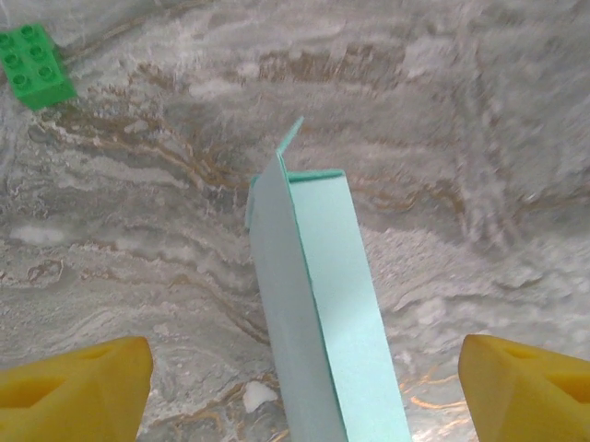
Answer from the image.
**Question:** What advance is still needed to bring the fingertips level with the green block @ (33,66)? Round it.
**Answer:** 7 inches

